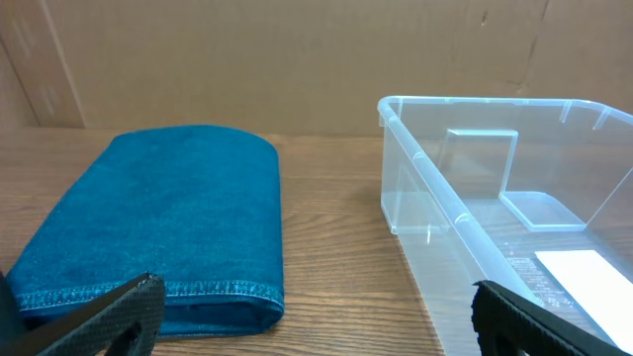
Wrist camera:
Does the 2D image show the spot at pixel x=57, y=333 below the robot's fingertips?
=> yes
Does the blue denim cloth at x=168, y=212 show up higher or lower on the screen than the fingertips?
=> higher
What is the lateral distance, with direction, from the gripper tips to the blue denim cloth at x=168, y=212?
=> left: 139 mm
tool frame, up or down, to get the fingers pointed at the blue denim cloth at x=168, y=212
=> down
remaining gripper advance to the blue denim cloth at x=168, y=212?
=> approx. 184 mm
